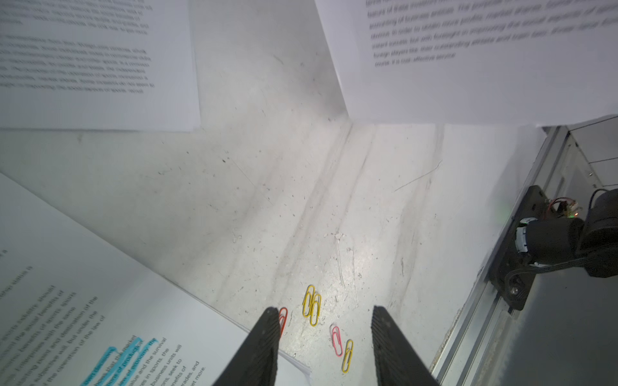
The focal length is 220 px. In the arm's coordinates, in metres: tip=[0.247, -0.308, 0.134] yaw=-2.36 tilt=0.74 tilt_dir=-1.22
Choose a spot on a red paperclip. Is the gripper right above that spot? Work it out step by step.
Red paperclip: pixel (335, 333)
Spot straight below the gripper: (274, 274)
Error right in the image: about 0.063 m
Error up in the image: about -0.057 m
Image right, in the arm's axes = (cos(yaw), sin(yaw)) = (cos(-2.36), sin(-2.36)) = (-0.710, -0.704)
Image up, in the arm's axes = (-sin(yaw), cos(yaw)) = (0.704, -0.710)
Move = error right * image right + error up * image up = 0.063 * (-0.710, -0.704) + (-0.057) * (0.704, -0.710) = (-0.085, -0.004) m
Goal = tip + move = (0.247, -0.308) + (-0.085, -0.004) = (0.162, -0.312) m
Length of the move = sqrt((-0.085)^2 + (-0.004)^2) = 0.085 m
Lined up (within 0.02 m)? 0.085 >= 0.02, so no
